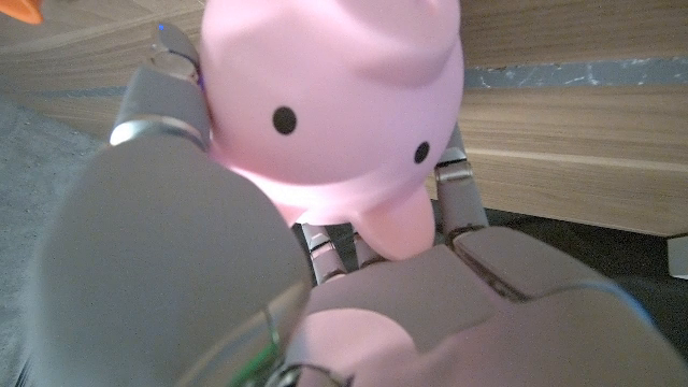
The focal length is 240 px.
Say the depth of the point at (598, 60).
0.117 metres
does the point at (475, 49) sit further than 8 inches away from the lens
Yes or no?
no
